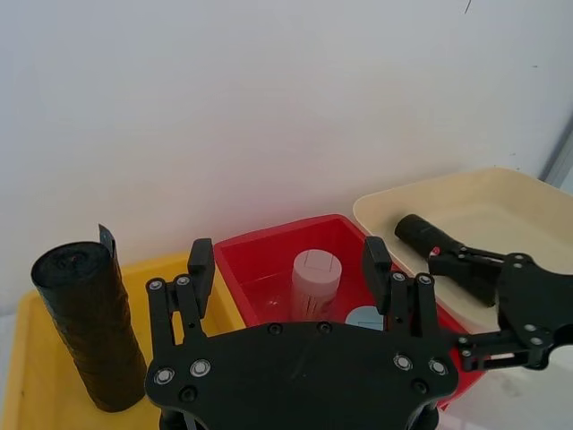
The distance from the camera to the point at [111, 295] is 9.2 in.
The extra depth of the garbage bag at [430, 240] over the point at [297, 54] is 3.6 in.
From the viewpoint of this photo, the point at [20, 90] is 10.9 in away.
The point at [165, 159] is at a depth of 14.2 in.
Comparing how far the point at [103, 78] and the point at [407, 375] are from the camera, the nearer is the point at [407, 375].
